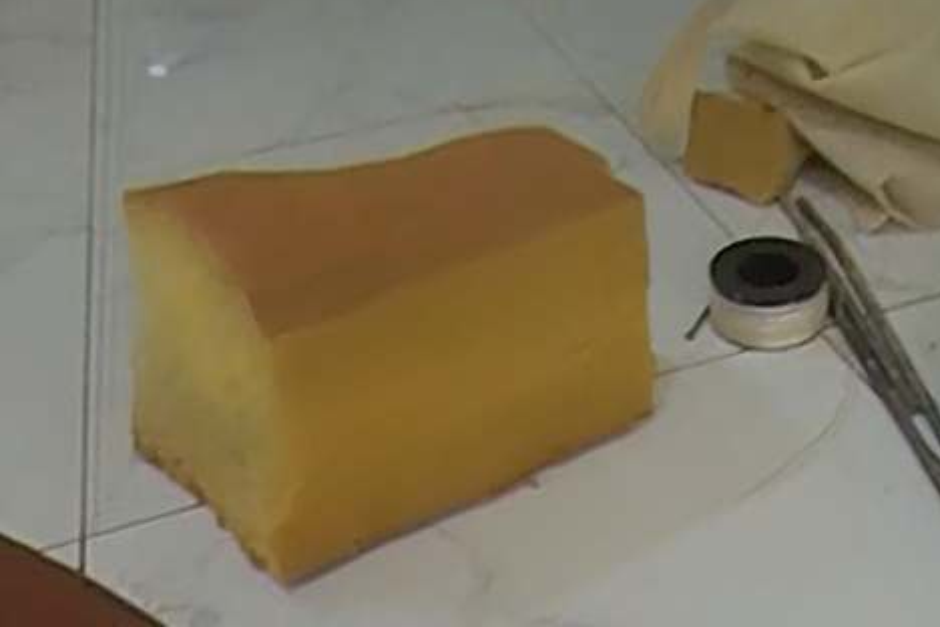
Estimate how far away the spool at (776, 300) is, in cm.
87.8
